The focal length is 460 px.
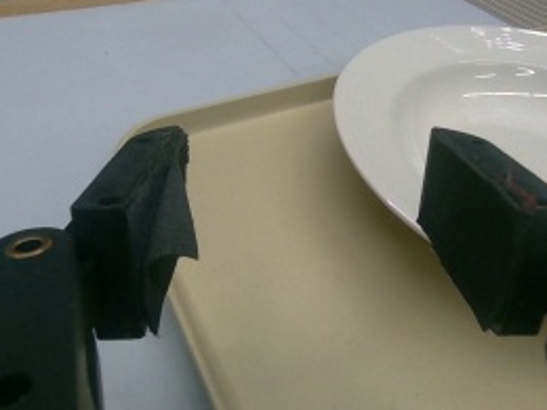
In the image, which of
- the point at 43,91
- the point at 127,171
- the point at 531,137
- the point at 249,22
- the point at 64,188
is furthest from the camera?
the point at 249,22

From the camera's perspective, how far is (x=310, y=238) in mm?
203

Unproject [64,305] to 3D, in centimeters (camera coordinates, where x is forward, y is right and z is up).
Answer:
(6.2, -2.8, -1.4)

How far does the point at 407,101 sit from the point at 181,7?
0.23 m

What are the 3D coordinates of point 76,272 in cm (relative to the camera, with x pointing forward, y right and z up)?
(7.0, -3.0, -1.0)

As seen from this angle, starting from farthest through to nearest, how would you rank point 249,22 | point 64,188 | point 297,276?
point 249,22 > point 64,188 > point 297,276

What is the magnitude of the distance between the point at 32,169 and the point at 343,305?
0.17 m

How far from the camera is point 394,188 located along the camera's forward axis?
18.4 cm

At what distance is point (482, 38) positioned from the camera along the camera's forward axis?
275 millimetres

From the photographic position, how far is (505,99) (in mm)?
271

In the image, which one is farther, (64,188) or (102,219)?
(64,188)

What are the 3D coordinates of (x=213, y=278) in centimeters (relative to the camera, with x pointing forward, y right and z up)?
(18.7, -2.4, -3.0)

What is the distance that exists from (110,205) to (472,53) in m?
0.26

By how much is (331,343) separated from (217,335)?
0.04 meters

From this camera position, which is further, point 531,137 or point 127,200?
point 531,137

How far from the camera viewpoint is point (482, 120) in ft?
0.88

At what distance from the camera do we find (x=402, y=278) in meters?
0.19

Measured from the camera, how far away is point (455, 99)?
0.27m

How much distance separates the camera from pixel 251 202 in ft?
0.71

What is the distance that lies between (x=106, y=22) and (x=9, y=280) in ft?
1.12

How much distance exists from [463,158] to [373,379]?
0.10m

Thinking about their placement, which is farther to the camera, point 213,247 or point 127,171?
point 213,247

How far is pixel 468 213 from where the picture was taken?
0.09m
